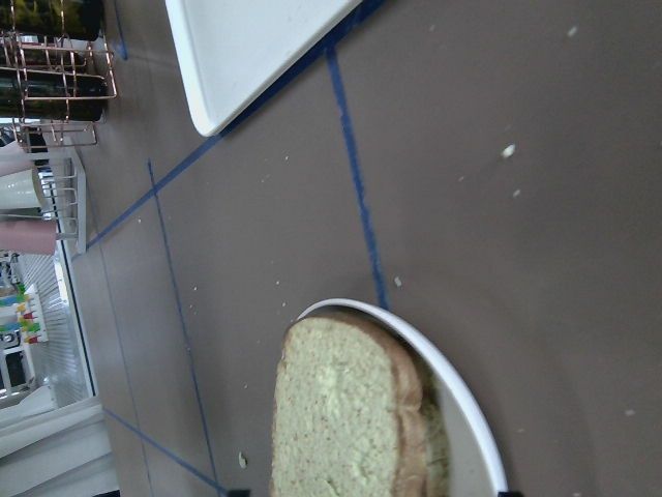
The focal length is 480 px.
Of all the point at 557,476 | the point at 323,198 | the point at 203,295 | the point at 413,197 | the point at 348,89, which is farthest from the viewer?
the point at 203,295

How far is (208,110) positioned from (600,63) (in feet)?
1.149

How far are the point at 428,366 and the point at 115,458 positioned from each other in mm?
1237

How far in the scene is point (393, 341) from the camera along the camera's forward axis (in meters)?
0.262

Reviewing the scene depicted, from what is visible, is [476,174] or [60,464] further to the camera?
[60,464]

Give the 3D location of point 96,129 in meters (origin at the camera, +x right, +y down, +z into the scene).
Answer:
(-0.406, -0.201, 0.823)

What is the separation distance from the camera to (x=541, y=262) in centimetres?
21.7

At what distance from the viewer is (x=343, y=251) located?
1.089 feet

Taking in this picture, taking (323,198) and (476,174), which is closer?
(476,174)

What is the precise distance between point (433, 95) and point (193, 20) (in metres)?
0.303

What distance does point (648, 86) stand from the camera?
17.2 centimetres

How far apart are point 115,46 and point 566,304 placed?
26.56 inches

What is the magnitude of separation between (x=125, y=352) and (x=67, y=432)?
885 millimetres

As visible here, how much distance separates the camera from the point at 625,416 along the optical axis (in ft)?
0.653

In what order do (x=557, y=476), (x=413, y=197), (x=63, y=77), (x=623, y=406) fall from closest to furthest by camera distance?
(x=623, y=406), (x=557, y=476), (x=413, y=197), (x=63, y=77)

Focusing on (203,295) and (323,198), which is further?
(203,295)

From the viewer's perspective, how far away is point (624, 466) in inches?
7.99

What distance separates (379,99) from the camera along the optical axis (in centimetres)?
28.0

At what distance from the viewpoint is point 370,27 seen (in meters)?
0.275

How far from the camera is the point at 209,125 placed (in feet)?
1.447

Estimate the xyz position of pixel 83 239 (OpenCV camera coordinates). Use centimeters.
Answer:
(-55.8, -1.6, 107.2)

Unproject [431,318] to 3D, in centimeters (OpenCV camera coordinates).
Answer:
(5.8, 4.1, 27.7)

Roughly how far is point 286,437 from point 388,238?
0.145 m
